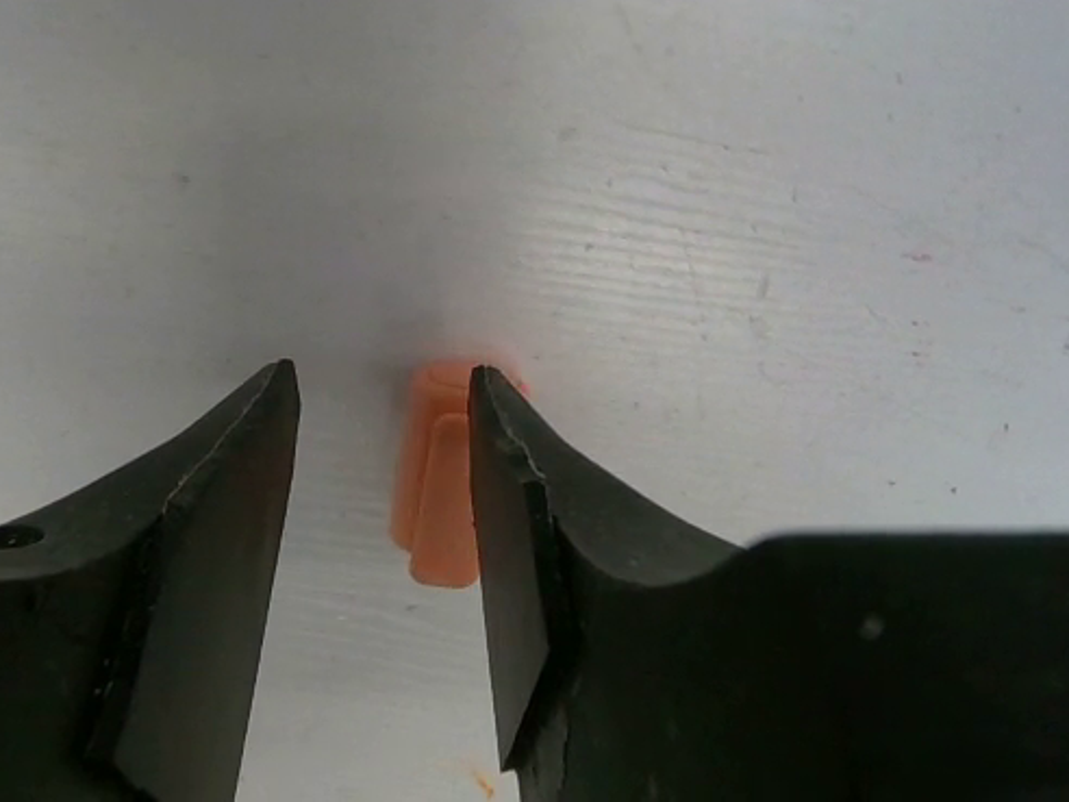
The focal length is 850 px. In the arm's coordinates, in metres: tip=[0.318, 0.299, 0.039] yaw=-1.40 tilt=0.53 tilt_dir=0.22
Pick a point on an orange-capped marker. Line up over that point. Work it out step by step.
Orange-capped marker: at (433, 520)
Where the gripper would land: (390, 335)
Error right in the image ≈ 0.009 m
Error up in the image ≈ -0.035 m
Image right, in the arm's axes = (cos(yaw), sin(yaw)) = (cos(-1.40), sin(-1.40)) = (0.170, -0.985)
Image up, in the arm's axes = (-sin(yaw), cos(yaw)) = (0.985, 0.170)
Move = error right * image right + error up * image up = 0.009 * (0.170, -0.985) + (-0.035) * (0.985, 0.170) = (-0.033, -0.015) m
Goal = tip + move = (0.318, 0.299) + (-0.033, -0.015) = (0.285, 0.284) m
Length of the move = sqrt((-0.033)^2 + (-0.015)^2) = 0.036 m
Lined up before the move (within 0.02 m)? 0.036 >= 0.02, so no
